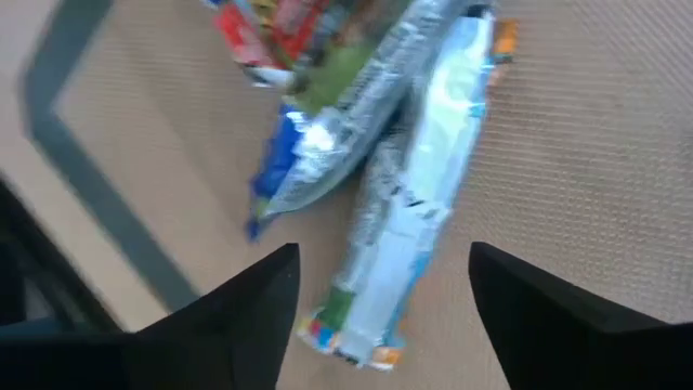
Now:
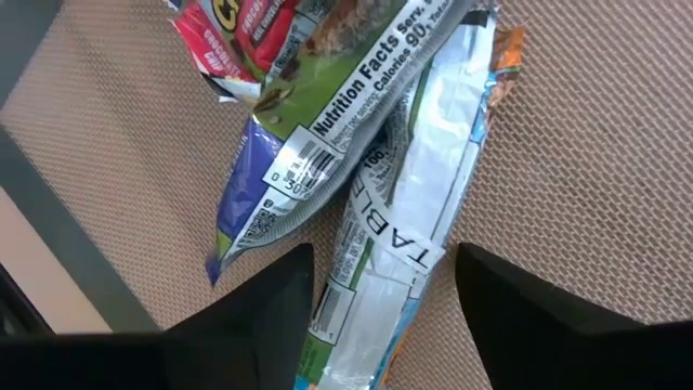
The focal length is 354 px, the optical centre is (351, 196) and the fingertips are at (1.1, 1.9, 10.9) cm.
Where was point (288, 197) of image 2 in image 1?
[316, 167]
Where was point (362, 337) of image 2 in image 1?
[377, 289]
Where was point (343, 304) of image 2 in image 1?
[362, 259]
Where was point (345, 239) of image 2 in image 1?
[364, 202]
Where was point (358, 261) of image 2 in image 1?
[375, 221]
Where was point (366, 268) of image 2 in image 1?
[382, 226]
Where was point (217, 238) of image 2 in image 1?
[253, 205]
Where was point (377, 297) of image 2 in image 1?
[391, 251]
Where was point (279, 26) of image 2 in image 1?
[307, 22]
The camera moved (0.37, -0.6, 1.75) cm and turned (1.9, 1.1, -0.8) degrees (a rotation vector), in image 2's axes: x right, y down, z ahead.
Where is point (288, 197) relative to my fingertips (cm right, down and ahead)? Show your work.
In image 1: (316, 167)
Lens distortion: small
With the camera's turn undone = (316, 167) rotated by (-1.9, -1.1, 0.8) degrees = (310, 178)
Shift in x = 310 - 288 = 22 px
Pixels from centre = 310 - 351 = -41 px
Depth = (focal length · move right - pixels from centre · move ahead) / shift = (354 · 0.37 - (-41) · 1.75) / 22 = (130.98 - (-71.75)) / 22 = 202.73 / 22 = 9.2 cm
Right of the camera = (x - centre x) · depth / focal length = (288 - 351) · 9.2 / 354 = -1.6 cm
Down from the camera = (y - centre y) · depth / focal length = (197 - 196) · 9.2 / 354 = 0.0 cm
From the fingertips = (right, down, depth) - fingertips = (-1.6, 0.0, 9.2) - (1.1, 1.9, 10.9) = (-2.7, -1.9, -1.7) cm
If I closed now, would that point be between the fingertips? no
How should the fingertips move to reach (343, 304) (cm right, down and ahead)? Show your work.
In image 1: (362, 259)
Lens distortion: small
With the camera's turn undone = (362, 259) rotated by (-1.9, -1.1, 0.8) degrees = (354, 271)
Shift in y = 271 - 304 = -33 px
Pixels from centre = 271 - 196 = 75 px
Depth = (focal length · move down - pixels from centre · move ahead) / shift = (354 · (-0.6) - 75 · 1.75) / (-33) = (-212.4 - 131.25) / (-33) = -343.65 / (-33) = 10.4 cm
Right of the camera = (x - centre x) · depth / focal length = (343 - 351) · 10.4 / 354 = -0.2 cm
Down from the camera = (y - centre y) · depth / focal length = (304 - 196) · 10.4 / 354 = 3.2 cm
From the fingertips = (right, down, depth) - fingertips = (-0.2, 3.2, 10.4) - (1.1, 1.9, 10.9) = (-1.3, 1.3, -0.5) cm
If I closed now, would that point be between the fingertips? maybe
